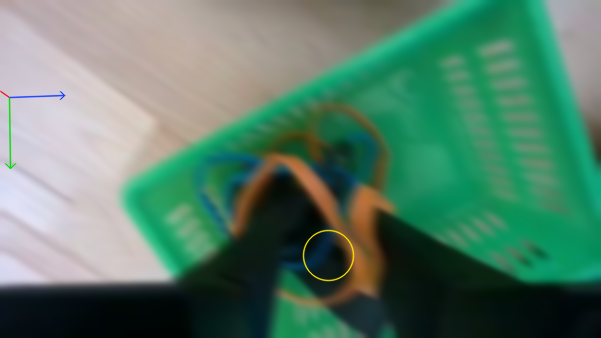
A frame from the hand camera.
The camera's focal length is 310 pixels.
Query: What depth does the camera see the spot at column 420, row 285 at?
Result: ~7 cm
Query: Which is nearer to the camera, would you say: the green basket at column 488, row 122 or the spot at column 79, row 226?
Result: the green basket at column 488, row 122
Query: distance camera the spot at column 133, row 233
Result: ~17 cm
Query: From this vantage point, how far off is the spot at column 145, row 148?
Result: ~16 cm
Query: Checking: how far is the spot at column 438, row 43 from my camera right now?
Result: ~14 cm
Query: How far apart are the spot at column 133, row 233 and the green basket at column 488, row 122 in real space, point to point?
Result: ~19 cm
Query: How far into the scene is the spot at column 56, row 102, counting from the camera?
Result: ~16 cm
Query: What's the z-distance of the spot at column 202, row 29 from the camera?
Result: ~15 cm
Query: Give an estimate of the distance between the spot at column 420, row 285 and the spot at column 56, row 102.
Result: ~18 cm
